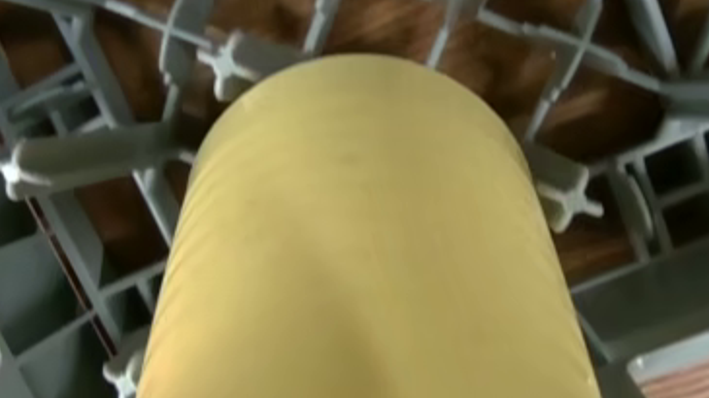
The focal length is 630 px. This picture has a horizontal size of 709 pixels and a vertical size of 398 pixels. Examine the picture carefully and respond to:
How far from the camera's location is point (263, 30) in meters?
0.214

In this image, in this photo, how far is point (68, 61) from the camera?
8.77 inches

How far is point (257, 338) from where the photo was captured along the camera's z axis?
0.226 ft

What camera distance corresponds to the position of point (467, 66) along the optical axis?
20.6 cm

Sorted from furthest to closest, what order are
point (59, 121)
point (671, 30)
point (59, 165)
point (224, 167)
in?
point (59, 121) > point (671, 30) > point (59, 165) > point (224, 167)

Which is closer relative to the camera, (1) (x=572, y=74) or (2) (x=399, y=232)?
(2) (x=399, y=232)

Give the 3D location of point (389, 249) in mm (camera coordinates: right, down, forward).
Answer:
(4, 6, 76)

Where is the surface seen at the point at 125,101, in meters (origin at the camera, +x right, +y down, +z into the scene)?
(-0.078, -0.033, 0.217)

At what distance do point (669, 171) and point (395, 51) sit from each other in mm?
95

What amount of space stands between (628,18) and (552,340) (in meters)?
0.152

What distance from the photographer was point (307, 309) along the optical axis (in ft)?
0.230

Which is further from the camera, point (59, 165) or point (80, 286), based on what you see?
point (80, 286)

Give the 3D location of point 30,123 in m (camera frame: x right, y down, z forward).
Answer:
(-0.110, -0.025, 0.215)

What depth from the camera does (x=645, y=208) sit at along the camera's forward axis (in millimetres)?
199

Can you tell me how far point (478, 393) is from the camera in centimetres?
6.4

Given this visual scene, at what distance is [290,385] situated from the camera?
63 millimetres

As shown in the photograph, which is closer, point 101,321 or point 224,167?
point 224,167

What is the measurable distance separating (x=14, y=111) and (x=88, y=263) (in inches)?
2.23

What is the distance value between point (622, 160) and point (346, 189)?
5.66 inches

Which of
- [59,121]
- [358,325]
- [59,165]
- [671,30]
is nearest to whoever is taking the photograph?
[358,325]

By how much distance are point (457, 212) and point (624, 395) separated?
8.7 cm

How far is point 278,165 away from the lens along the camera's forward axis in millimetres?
90
